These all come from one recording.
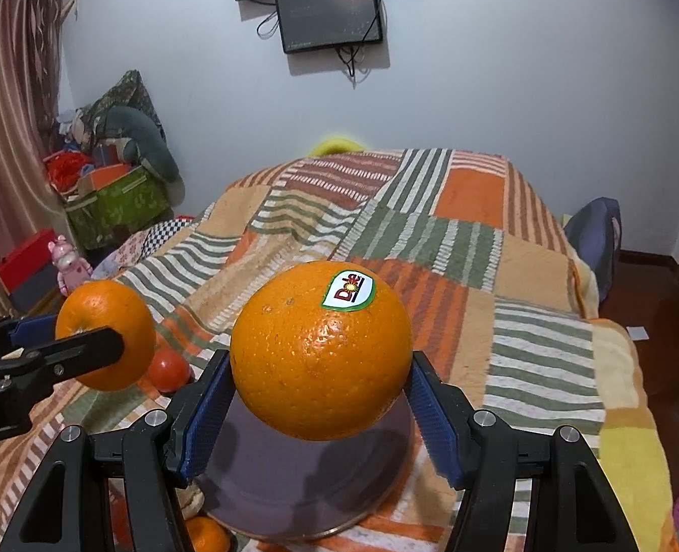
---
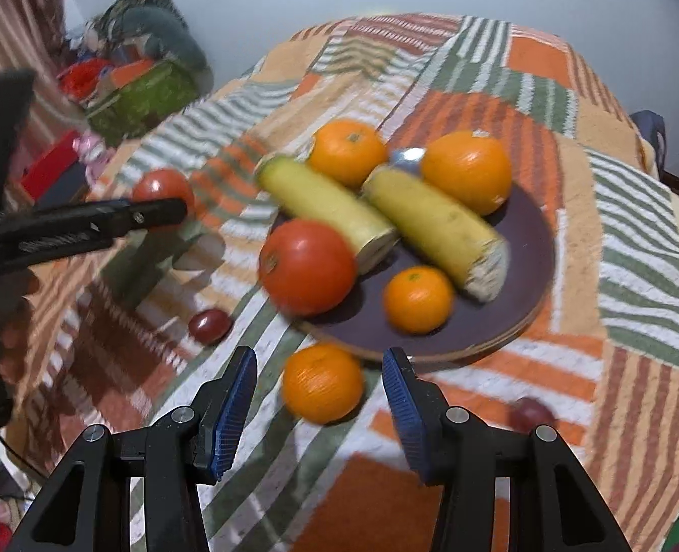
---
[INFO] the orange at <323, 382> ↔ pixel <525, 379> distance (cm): 10
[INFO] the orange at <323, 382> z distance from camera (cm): 12
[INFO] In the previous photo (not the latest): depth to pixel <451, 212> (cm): 46
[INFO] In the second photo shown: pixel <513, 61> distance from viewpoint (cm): 34
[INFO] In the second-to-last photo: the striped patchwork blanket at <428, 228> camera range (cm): 44
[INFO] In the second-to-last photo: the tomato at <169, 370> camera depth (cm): 27
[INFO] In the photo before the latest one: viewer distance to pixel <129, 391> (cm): 26
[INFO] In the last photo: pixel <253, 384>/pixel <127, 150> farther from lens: pixel <127, 150>
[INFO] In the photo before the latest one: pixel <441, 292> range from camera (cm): 36
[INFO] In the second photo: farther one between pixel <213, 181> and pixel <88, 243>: pixel <213, 181>
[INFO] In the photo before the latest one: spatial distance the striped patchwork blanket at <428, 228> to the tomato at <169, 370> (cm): 38
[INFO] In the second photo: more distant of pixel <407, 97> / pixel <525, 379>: pixel <407, 97>
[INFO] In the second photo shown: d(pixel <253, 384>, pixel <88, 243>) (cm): 10
